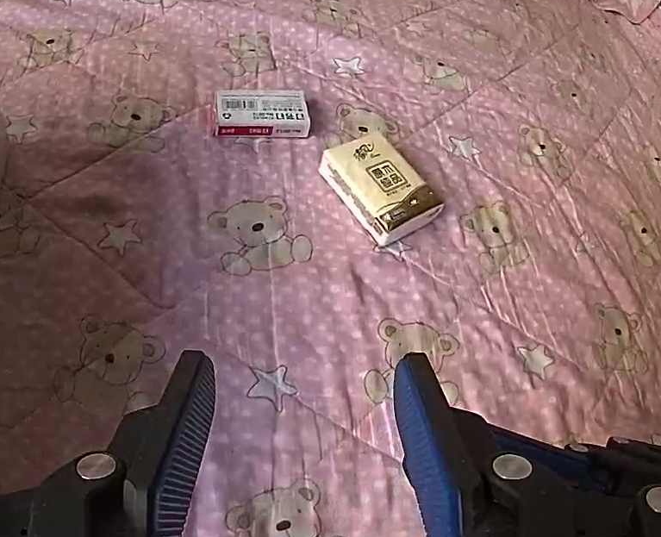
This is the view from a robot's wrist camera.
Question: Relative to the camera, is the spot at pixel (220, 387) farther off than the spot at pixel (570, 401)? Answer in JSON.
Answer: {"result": false}

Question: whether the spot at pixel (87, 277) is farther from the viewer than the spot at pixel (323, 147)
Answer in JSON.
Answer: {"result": false}

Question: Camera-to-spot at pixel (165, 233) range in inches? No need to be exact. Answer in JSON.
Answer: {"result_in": 13}

